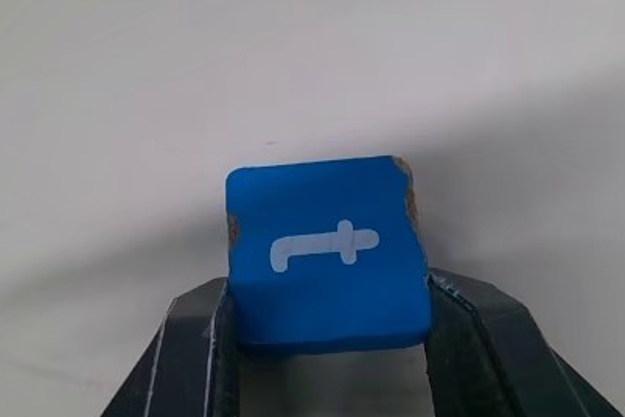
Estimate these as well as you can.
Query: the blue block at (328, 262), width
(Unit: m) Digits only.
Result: 0.030
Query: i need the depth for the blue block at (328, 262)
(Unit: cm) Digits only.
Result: 9.5
